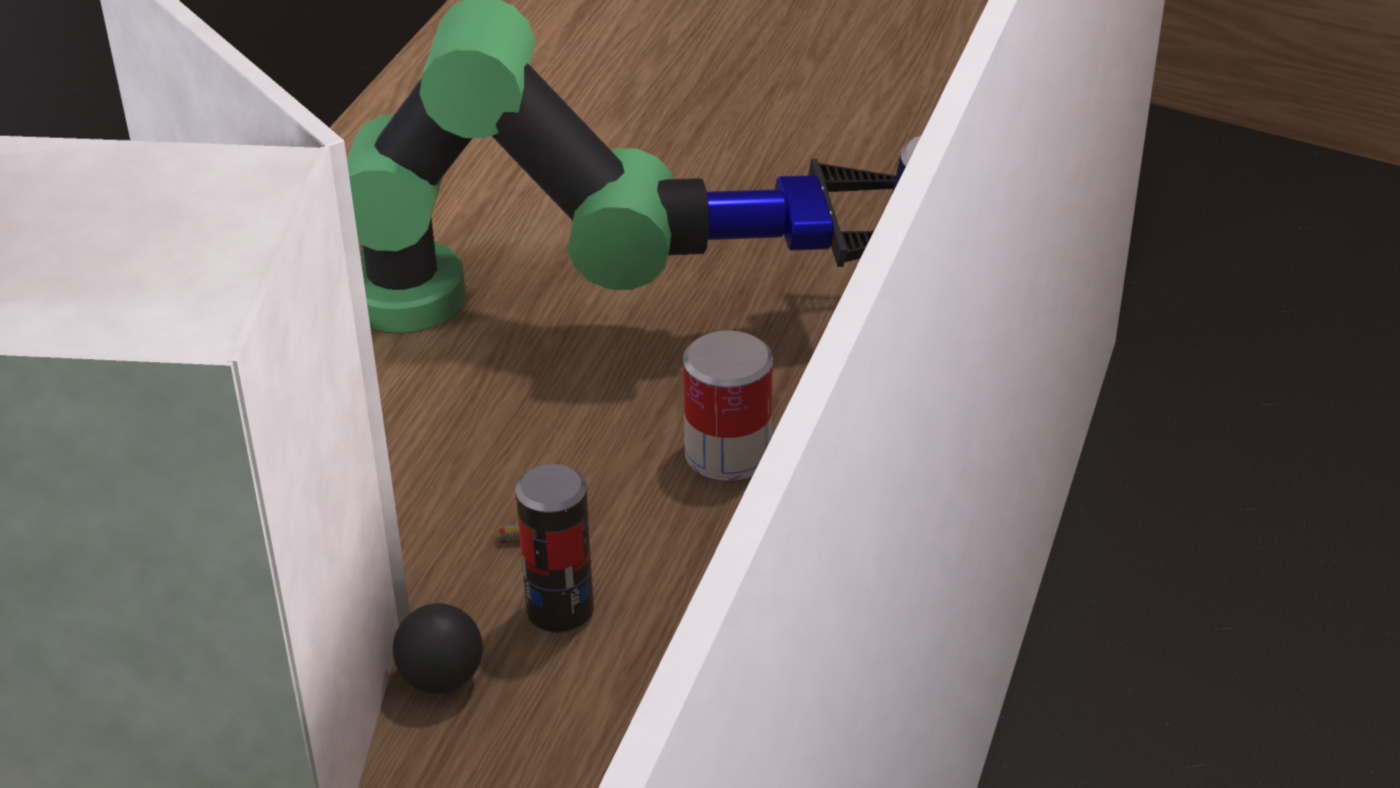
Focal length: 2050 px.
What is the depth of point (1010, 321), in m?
1.886
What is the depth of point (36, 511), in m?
1.218
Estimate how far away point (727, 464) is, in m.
1.710
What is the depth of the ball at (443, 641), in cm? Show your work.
True size ~ 6.6 cm
Opposite edges: (405, 680), (469, 616)
Size in pixels = sqrt((469 - 405)**2 + (680 - 616)**2) = 91 px
Depth = focal length * true size / size in pixels = 2050 * 6.6 / 91 = 148.7 cm
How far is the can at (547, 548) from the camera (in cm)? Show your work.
True size ~ 5.1 cm
Opposite edges: (521, 551), (589, 545)
Size in pixels = sqrt((589 - 521)**2 + (551 - 545)**2) = 68 px
Depth = focal length * true size / size in pixels = 2050 * 5.1 / 68 = 153.8 cm
